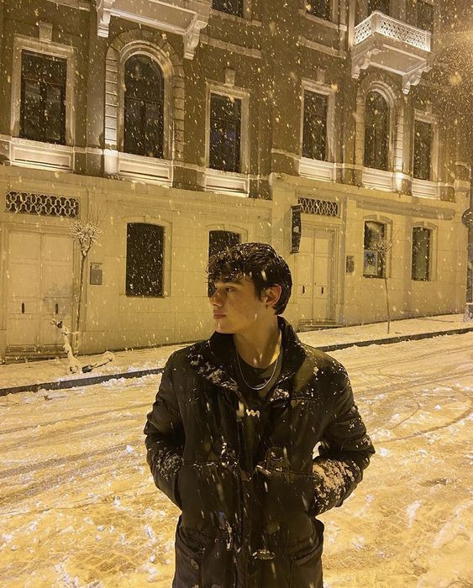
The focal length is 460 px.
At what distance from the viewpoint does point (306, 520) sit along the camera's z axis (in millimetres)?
1782

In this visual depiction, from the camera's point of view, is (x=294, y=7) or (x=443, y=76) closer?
(x=294, y=7)

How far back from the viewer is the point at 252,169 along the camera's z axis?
16250 mm

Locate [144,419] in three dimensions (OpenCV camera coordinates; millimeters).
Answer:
(-1420, 1931, 7105)

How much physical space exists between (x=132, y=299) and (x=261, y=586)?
41.5 ft

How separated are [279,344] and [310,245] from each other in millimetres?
15562

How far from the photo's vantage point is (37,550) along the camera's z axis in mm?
3627

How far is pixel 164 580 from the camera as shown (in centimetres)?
326

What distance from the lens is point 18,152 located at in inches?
500

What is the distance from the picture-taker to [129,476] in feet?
16.7

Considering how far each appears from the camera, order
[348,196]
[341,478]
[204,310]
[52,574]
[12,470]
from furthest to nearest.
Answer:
[348,196], [204,310], [12,470], [52,574], [341,478]

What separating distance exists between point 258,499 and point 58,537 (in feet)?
9.48

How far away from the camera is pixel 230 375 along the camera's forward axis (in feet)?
5.90

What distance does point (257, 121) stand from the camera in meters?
16.2

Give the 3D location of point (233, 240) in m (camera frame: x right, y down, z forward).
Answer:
(-0.11, -1.82, 15.81)

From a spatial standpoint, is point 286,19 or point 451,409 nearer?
point 451,409

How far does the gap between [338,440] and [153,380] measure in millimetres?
8407

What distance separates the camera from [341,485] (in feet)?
6.24

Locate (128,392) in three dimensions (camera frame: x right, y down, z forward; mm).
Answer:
(-2088, 1902, 8906)

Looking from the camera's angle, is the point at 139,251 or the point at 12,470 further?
the point at 139,251

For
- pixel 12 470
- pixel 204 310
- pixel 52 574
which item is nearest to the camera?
pixel 52 574

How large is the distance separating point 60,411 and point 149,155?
367 inches

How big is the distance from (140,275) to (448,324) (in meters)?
11.0
